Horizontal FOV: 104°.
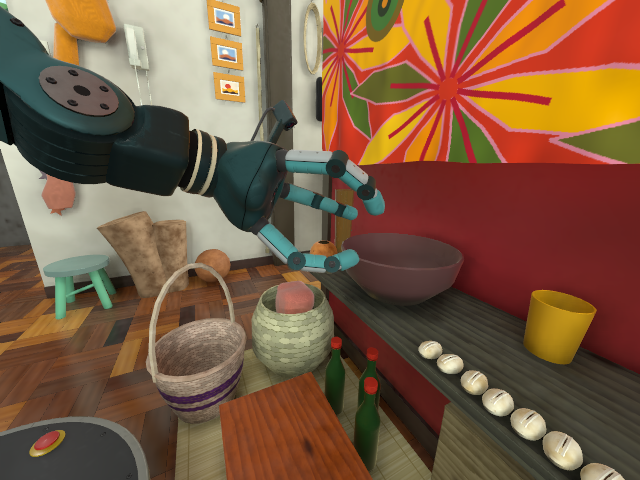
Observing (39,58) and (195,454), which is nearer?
(39,58)

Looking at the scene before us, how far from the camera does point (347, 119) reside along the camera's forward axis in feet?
2.00

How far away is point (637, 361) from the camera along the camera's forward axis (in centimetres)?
34.0

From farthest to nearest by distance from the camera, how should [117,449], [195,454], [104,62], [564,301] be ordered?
[104,62]
[195,454]
[117,449]
[564,301]

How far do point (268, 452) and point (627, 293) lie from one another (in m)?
0.70

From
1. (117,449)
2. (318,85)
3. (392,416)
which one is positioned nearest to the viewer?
(117,449)

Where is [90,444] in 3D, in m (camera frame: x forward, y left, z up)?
(0.477, 0.441, -0.393)

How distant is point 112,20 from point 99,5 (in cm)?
6.1

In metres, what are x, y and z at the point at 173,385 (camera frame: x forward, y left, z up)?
(0.670, 0.394, -0.392)

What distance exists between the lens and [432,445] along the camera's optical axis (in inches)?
26.72

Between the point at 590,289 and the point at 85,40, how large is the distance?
210.2 centimetres

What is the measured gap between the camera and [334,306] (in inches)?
45.43

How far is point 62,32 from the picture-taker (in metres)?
1.20

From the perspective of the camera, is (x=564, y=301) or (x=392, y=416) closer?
(x=564, y=301)

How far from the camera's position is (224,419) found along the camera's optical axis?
2.048ft

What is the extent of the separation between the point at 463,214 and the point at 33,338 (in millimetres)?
1794

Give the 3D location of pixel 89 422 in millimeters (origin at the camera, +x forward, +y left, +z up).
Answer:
(519, 481, -381)

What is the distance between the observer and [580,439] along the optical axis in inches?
10.04

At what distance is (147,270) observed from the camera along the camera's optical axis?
4.762 feet

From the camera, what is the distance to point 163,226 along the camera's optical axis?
1.44 metres

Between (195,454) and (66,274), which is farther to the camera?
(66,274)

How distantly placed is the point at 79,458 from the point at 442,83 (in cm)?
89.5

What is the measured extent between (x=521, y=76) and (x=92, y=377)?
144.3cm
